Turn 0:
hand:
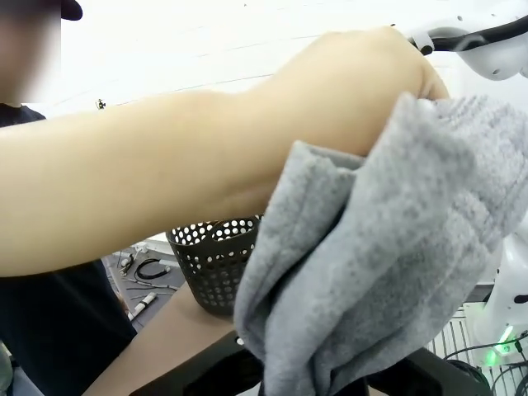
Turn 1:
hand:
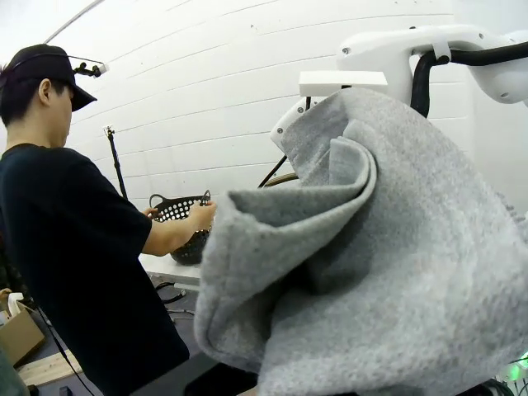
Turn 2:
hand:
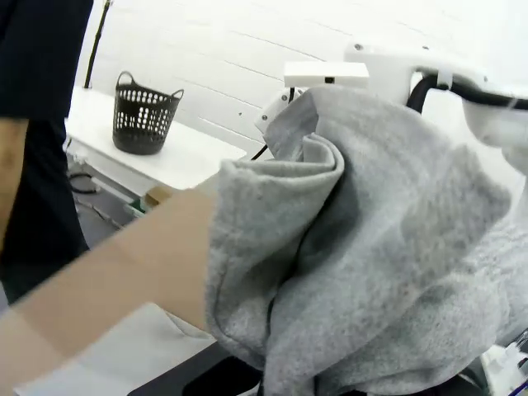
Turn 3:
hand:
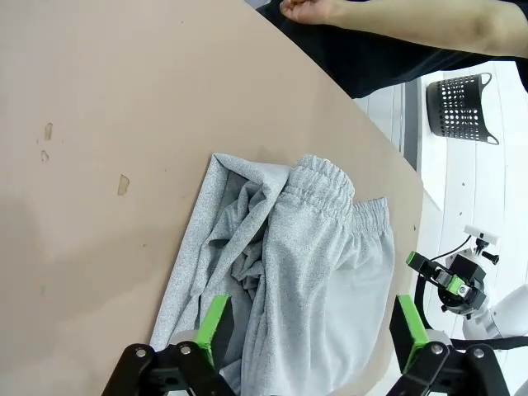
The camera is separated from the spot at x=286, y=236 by 215 millimetres.
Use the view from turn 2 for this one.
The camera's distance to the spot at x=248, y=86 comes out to 1612 millimetres.
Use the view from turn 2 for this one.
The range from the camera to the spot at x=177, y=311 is 468 millimetres.
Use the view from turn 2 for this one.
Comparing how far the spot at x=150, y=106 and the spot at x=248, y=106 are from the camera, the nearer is the spot at x=150, y=106.
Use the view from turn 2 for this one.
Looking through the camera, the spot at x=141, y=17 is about 1598 millimetres away.
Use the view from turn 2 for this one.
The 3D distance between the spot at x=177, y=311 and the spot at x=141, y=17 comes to 1916 millimetres.
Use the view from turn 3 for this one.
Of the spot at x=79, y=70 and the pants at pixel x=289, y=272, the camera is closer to the spot at x=79, y=70.
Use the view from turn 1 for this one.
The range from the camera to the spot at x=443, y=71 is 1258 millimetres.
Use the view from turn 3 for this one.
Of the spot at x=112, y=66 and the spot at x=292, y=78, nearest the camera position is the spot at x=112, y=66.
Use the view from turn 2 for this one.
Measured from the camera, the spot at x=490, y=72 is 1262 millimetres away.
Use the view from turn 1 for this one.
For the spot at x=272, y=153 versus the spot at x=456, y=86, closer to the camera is the spot at x=456, y=86.
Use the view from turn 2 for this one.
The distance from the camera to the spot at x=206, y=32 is 1555 millimetres.
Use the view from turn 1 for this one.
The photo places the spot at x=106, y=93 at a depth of 1969 millimetres.
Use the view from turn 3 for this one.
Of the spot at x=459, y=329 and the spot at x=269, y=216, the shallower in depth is the spot at x=269, y=216.
